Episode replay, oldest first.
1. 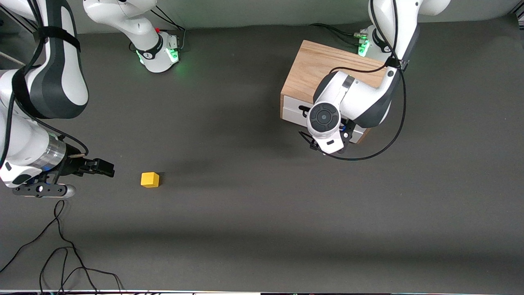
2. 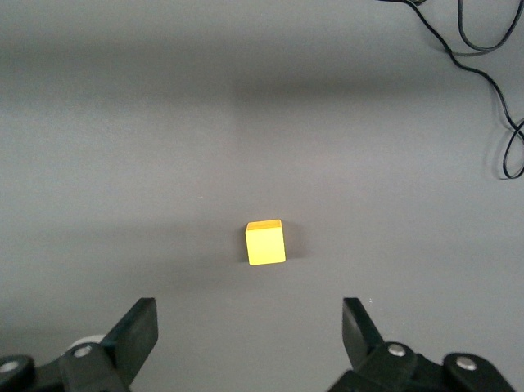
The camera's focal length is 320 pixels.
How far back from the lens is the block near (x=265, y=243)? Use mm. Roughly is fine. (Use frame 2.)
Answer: 432 mm
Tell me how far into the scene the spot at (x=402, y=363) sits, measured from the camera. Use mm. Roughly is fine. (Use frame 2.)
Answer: 97 mm
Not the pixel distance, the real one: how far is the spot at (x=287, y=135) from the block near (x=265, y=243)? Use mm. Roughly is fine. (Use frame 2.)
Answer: 158 mm
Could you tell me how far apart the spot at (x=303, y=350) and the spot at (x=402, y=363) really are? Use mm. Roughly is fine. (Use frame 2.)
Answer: 459 mm
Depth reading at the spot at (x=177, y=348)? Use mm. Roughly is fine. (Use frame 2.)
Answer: 514 mm
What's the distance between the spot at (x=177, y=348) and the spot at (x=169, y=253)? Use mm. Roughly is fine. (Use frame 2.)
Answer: 163 mm
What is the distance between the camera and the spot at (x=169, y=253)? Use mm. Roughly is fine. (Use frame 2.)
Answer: 489 mm
